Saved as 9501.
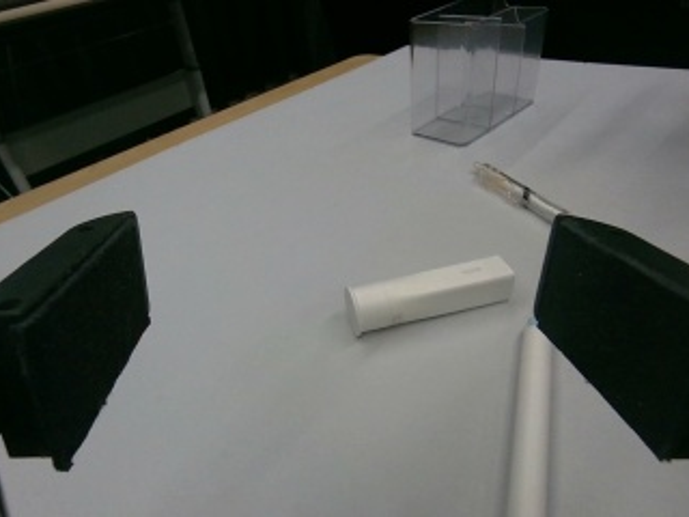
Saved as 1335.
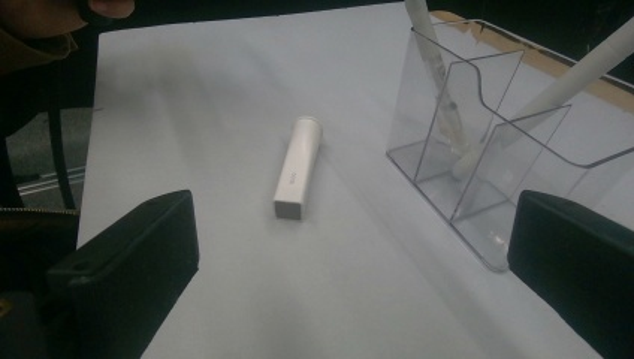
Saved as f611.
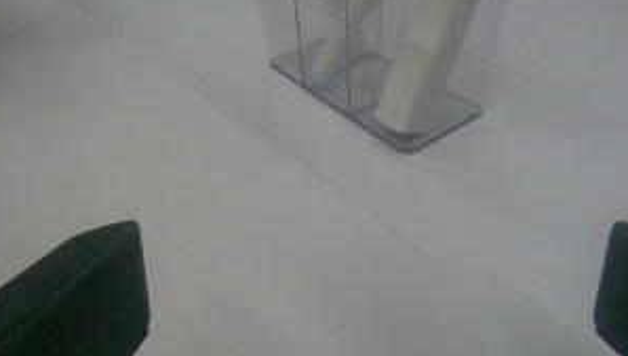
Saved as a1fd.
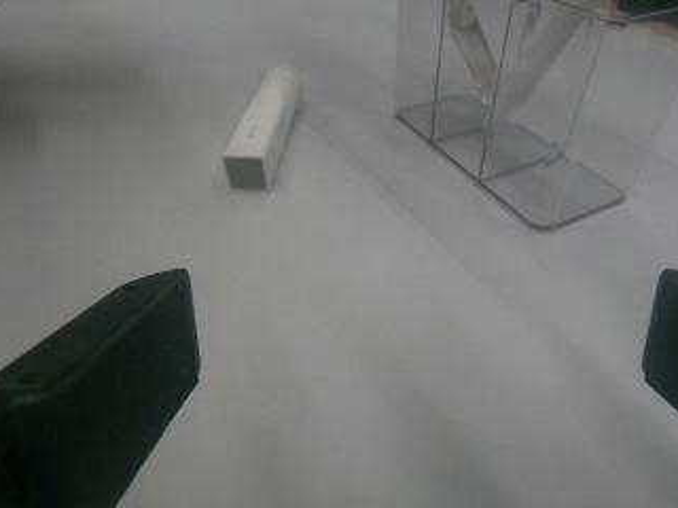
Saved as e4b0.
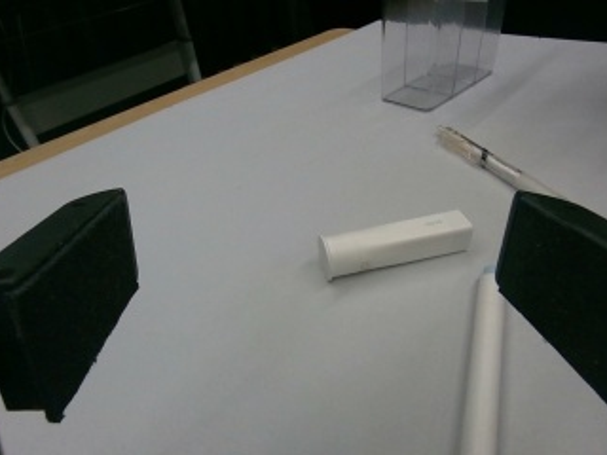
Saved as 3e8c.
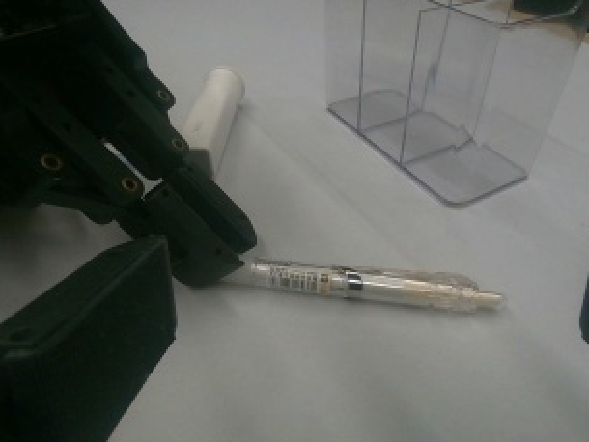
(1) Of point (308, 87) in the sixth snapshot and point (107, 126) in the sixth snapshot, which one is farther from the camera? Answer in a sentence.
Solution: Looking at point (107, 126) in the sixth snapshot and point (308, 87) in the sixth snapshot, the one further back is point (308, 87) in the sixth snapshot.
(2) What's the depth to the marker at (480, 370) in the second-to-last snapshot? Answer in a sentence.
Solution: In camera coordinates, the marker at (480, 370) in the second-to-last snapshot has a depth of 18.5 cm.
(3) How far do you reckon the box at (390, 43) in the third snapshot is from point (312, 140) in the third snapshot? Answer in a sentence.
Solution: The distance separating the box at (390, 43) in the third snapshot and point (312, 140) in the third snapshot is roughly 6.4 cm.
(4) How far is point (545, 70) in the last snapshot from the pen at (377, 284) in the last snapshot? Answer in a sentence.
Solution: distance from point (545, 70) in the last snapshot to the pen at (377, 284) in the last snapshot is roughly 11.6 cm
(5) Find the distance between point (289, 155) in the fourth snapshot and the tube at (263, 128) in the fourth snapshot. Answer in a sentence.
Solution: The distance from point (289, 155) in the fourth snapshot to the tube at (263, 128) in the fourth snapshot is 2.4 cm.
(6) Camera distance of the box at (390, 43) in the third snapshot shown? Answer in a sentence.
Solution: The camera's distance to the box at (390, 43) in the third snapshot shown comes out to 19.0 cm.
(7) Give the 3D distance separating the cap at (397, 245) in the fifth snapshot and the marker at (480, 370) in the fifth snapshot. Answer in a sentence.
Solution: The straight-line distance between the cap at (397, 245) in the fifth snapshot and the marker at (480, 370) in the fifth snapshot is 8.1 cm.
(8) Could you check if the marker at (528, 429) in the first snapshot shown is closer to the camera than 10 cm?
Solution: Nope
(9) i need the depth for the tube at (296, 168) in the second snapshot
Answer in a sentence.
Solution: Judging by eye, the tube at (296, 168) in the second snapshot is 22.5 cm from the camera.
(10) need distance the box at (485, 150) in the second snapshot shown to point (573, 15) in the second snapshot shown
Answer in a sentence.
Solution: The box at (485, 150) in the second snapshot shown and point (573, 15) in the second snapshot shown are 172.6 cm apart.
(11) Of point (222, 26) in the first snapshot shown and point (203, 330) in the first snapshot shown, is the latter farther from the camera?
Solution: Nope
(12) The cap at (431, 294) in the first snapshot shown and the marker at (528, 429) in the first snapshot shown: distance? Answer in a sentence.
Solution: Taking depth into account, the cap at (431, 294) in the first snapshot shown and the marker at (528, 429) in the first snapshot shown are 8.0 cm apart.
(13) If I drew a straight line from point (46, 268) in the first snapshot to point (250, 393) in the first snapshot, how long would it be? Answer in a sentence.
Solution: The real-world distance between point (46, 268) in the first snapshot and point (250, 393) in the first snapshot is approximately 17.5 cm.
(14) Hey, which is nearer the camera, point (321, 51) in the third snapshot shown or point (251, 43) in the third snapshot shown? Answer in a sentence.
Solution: Between point (321, 51) in the third snapshot shown and point (251, 43) in the third snapshot shown, the one that comes first in depth is point (321, 51) in the third snapshot shown.
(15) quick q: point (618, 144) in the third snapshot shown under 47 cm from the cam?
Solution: Yep
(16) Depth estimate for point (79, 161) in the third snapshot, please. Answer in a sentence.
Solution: The camera is separated from point (79, 161) in the third snapshot by 23.0 cm.
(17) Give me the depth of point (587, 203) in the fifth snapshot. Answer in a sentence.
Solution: The camera sees point (587, 203) in the fifth snapshot at a depth of 28.1 cm.
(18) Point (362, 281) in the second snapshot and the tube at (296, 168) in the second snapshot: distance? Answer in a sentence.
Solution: The distance separating point (362, 281) in the second snapshot and the tube at (296, 168) in the second snapshot is roughly 8.7 cm.
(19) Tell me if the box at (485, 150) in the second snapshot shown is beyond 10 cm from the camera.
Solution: Yep
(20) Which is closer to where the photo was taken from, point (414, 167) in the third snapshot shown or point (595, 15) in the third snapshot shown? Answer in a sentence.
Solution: Between point (414, 167) in the third snapshot shown and point (595, 15) in the third snapshot shown, the one closer to the camera is point (414, 167) in the third snapshot shown.
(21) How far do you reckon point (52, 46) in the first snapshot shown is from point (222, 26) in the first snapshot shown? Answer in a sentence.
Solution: Point (52, 46) in the first snapshot shown and point (222, 26) in the first snapshot shown are 97.2 cm apart.
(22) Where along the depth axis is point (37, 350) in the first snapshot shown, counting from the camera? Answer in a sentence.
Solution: The scene depth at point (37, 350) in the first snapshot shown is 6.0 cm.
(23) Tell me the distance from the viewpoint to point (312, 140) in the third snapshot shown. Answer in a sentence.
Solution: The z-distance from the camera to point (312, 140) in the third snapshot shown is 23.2 cm.
